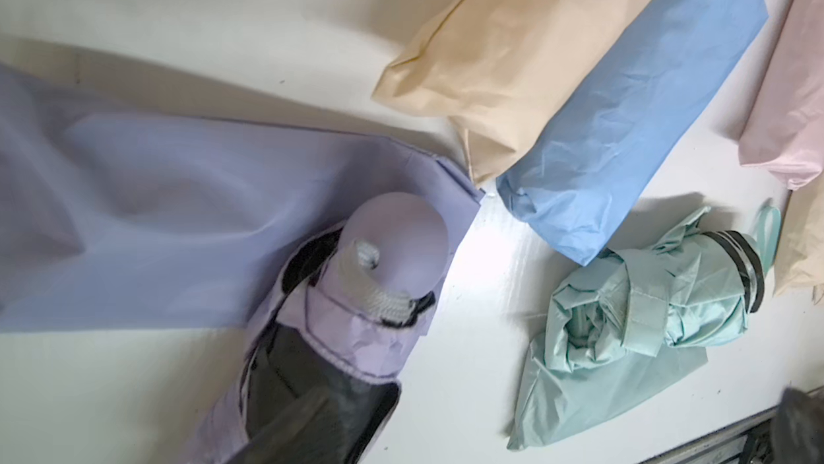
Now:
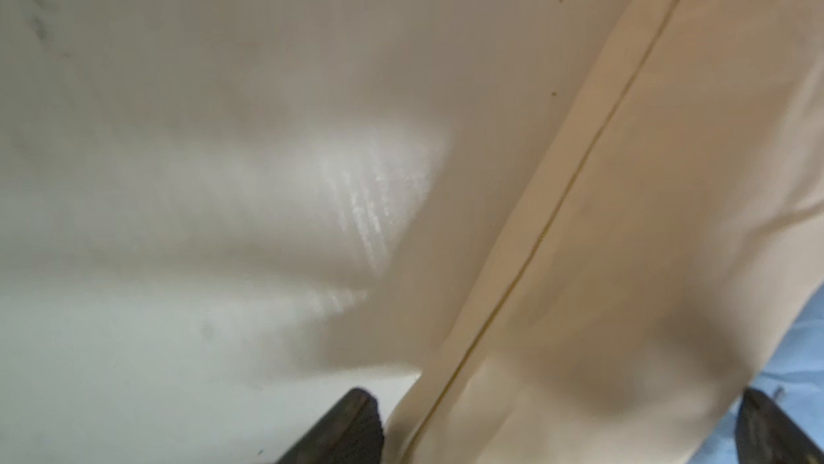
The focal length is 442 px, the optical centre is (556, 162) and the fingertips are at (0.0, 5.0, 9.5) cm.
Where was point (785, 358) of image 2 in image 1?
[634, 71]
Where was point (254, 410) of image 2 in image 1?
[296, 39]
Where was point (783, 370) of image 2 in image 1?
[629, 73]
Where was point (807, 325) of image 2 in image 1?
[644, 55]
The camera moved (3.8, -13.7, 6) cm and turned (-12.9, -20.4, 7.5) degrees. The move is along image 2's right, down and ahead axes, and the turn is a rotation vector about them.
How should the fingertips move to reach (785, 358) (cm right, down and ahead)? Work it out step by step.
Same point in image 1: (634, 71)
Lens distortion: small
Corrected for the turn = (634, 71) rotated by (12.9, 20.4, -7.5) degrees = (807, -87)
Parallax in y = -87 - 358 = -445 px
Pixels from centre = -87 - 162 = -249 px
Depth = (focal length * move down - pixels from centre * move ahead) / parallax = (442 * (-13.7) - (-249) * 6) / (-445) = (-6055.4 - (-1494)) / (-445) = -4561.4 / (-445) = 10.3 cm
Right of the camera ≈ 5.3 cm
Down from the camera ≈ 4.3 cm
From the fingertips = (right, down, depth) - fingertips = (5.3, 4.3, 10.3) - (0.0, 5.0, 9.5) = (5.3, -0.7, 0.8) cm
Between the fingers? no
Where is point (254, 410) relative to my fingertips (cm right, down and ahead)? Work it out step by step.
Same point in image 1: (296, 39)
Lens distortion: small
Corrected for the turn = (296, 39) rotated by (12.9, 20.4, -7.5) degrees = (447, -27)
Parallax in y = -27 - 410 = -437 px
Pixels from centre = -27 - 162 = -189 px
Depth = (focal length * move down - pixels from centre * move ahead) / parallax = (442 * (-13.7) - (-189) * 6) / (-437) = (-6055.4 - (-1134)) / (-437) = -4921.4 / (-437) = 11.3 cm
Right of the camera ≈ -7.7 cm
Down from the camera ≈ 6.0 cm
From the fingertips = (right, down, depth) - fingertips = (-7.7, 6.0, 11.3) - (0.0, 5.0, 9.5) = (-7.7, 1.0, 1.8) cm
Between the fingers? no
